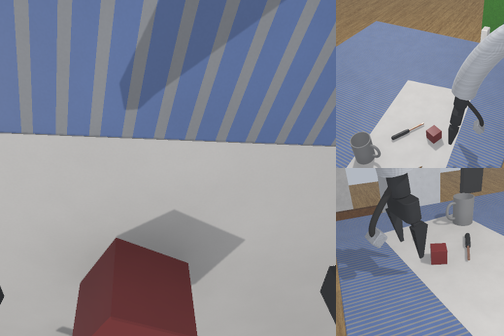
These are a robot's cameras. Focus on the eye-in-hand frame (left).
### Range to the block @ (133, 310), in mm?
136 mm

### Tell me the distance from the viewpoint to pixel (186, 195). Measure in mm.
148 mm

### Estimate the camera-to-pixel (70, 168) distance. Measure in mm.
135 mm

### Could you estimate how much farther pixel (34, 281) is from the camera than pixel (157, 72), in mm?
63 mm

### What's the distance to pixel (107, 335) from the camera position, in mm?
135 mm

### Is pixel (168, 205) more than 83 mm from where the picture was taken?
yes

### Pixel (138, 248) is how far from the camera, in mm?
162 mm

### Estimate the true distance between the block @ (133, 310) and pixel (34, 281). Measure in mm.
70 mm

